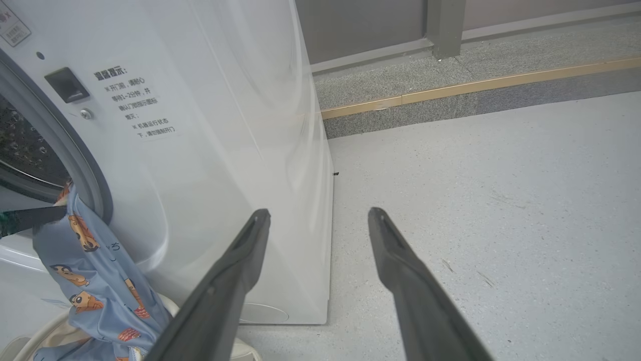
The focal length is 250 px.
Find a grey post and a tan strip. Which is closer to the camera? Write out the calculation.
Grey post: pixel (448, 19), depth ~ 88.3 cm
Tan strip: pixel (571, 71), depth ~ 74.1 cm
Comparison: 74.1 < 88.3
Closer: tan strip
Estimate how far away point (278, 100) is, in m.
0.331
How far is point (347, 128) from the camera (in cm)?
92.5
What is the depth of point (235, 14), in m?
0.231
